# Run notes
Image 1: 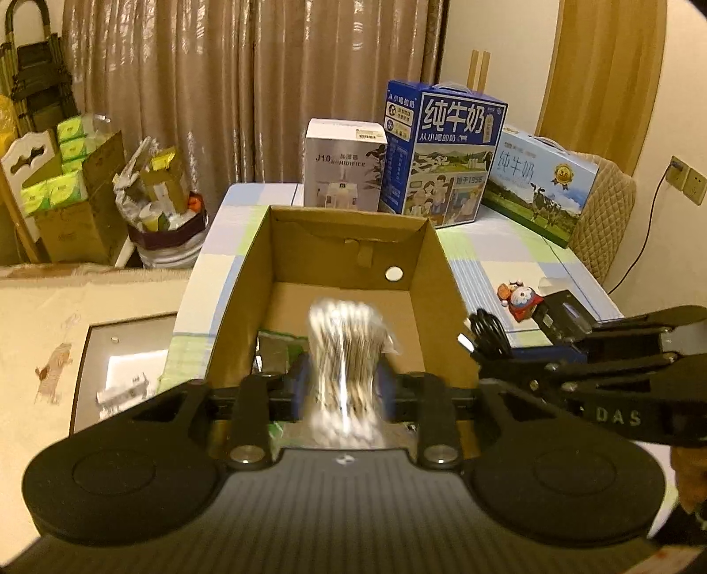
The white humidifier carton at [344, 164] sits 20.6 in from the camera.
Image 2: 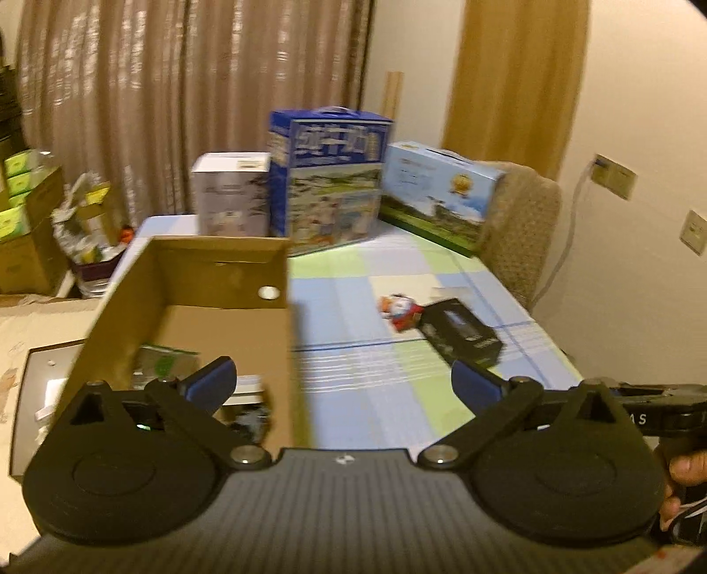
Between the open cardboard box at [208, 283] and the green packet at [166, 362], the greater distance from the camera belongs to the open cardboard box.
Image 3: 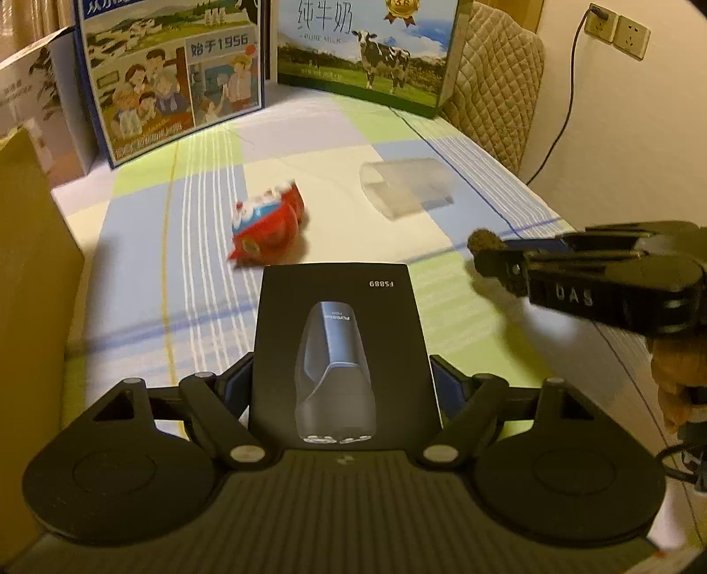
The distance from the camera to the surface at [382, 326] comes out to 5.3 in.
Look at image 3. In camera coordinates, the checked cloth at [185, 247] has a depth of 9.3 in.
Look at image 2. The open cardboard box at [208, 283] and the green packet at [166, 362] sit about 6.1 in from each other.
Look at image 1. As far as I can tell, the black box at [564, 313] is 16.7 in from the camera.
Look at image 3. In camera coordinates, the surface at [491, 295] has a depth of 9.0 in.
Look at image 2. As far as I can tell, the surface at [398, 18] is 37.2 in from the camera.
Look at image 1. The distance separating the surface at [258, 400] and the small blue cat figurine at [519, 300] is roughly 18.8 in.
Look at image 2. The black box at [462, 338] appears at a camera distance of 17.9 in.
